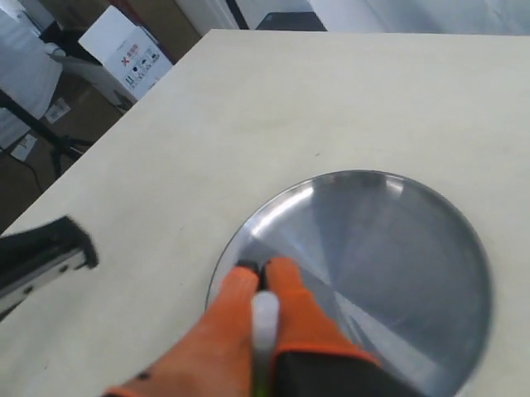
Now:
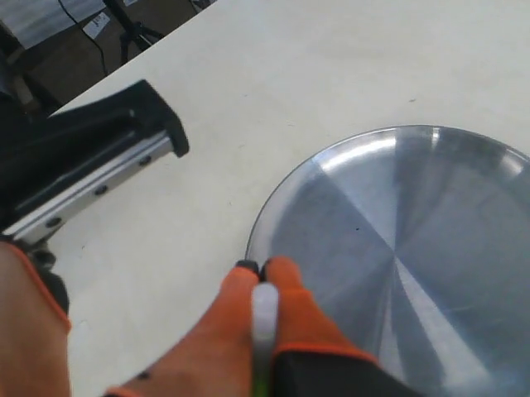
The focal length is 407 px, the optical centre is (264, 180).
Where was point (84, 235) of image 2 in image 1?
[43, 356]
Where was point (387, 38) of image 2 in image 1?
[288, 107]
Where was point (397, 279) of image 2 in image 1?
[339, 310]
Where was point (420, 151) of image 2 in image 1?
[333, 195]
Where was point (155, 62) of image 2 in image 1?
[87, 170]
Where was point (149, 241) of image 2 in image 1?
[110, 343]
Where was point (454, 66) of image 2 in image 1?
[344, 119]
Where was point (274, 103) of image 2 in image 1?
[205, 182]
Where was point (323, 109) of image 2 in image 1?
[248, 178]
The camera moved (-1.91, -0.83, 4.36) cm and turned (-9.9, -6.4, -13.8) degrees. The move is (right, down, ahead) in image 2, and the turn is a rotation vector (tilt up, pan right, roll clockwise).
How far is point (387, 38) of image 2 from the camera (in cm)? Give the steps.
Same point in image 1: (288, 107)
Lens distortion: small
Without the rotation = (288, 107) rotated by (9.9, 6.4, 13.8) degrees = (363, 44)
Disparity in x = 363 − 387 = -24 px
Pixels from centre = 363 − 264 = 99 px
Depth = (focal length × move right − pixels from centre × move ahead) / disparity = (407 × (-1.91) − 99 × 4.36) / (-24) = (-777.37 − 431.64) / (-24) = -1209.01 / (-24) = 50.4 cm
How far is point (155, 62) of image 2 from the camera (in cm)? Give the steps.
Same point in image 1: (87, 170)
Lens distortion: small
Without the rotation = (87, 170) rotated by (9.9, 6.4, 13.8) degrees = (150, 65)
Disparity in x = 150 − 155 = -5 px, too small to triangulate
Depth ≈ 72.6 cm
